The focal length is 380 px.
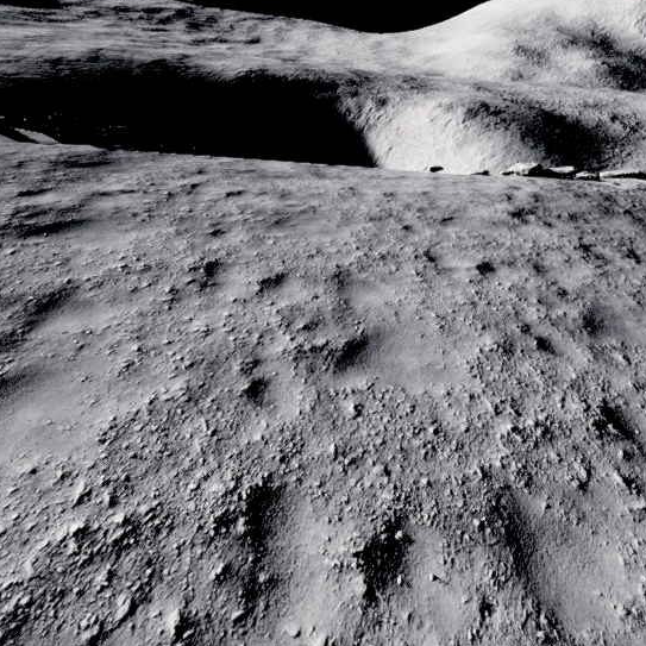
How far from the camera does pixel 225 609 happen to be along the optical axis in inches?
101

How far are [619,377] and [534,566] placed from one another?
3253 millimetres

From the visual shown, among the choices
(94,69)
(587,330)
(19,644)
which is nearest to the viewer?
(19,644)

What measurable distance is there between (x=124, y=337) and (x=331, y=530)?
328 cm

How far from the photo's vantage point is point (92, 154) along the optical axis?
34.3 ft

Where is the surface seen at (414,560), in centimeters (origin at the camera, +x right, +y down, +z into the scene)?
(71, 184, 294)

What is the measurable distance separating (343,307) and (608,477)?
11.8 feet

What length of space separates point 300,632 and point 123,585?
1250 mm

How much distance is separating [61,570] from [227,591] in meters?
1.17

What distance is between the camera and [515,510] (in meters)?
3.37

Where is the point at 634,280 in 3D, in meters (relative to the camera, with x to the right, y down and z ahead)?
(6.16, -0.85, 7.61)

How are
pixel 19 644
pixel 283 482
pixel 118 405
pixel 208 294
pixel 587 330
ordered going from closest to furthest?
pixel 19 644, pixel 283 482, pixel 118 405, pixel 208 294, pixel 587 330

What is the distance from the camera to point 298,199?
30.3 ft

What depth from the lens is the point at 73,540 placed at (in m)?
2.78

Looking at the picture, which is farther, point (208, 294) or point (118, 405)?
point (208, 294)

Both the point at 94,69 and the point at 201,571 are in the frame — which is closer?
the point at 201,571

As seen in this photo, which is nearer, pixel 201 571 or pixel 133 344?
pixel 201 571

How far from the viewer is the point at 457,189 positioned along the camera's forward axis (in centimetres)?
1173

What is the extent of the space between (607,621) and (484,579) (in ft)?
2.84

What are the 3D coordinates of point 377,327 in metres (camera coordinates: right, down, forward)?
(0.76, 0.06, 5.35)

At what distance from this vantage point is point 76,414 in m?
3.64

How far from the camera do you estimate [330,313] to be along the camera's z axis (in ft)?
18.1

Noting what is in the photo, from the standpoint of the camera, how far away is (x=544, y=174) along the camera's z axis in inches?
683
